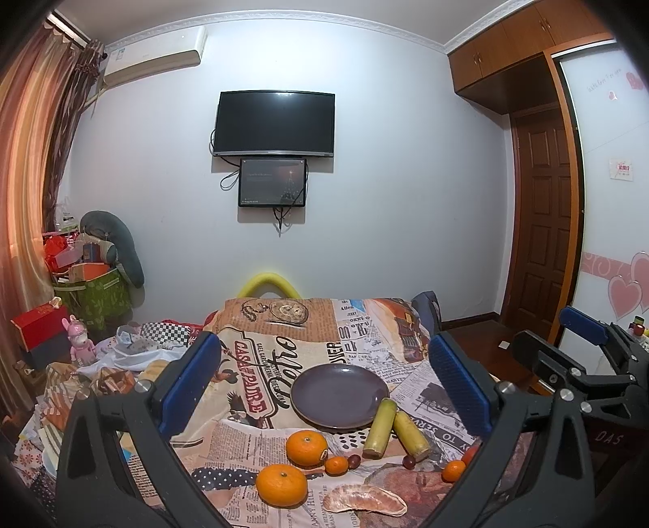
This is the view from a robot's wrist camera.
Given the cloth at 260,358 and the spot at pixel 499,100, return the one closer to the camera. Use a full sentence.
Of the cloth at 260,358 and the spot at pixel 499,100, nearest the camera position is the cloth at 260,358.
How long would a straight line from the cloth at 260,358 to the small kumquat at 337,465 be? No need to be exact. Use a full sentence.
The 3D distance between the cloth at 260,358 and the small kumquat at 337,465 comes to 0.4 m.
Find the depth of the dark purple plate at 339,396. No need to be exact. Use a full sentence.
The distance between the lens and the dark purple plate at 339,396 is 0.5 m.
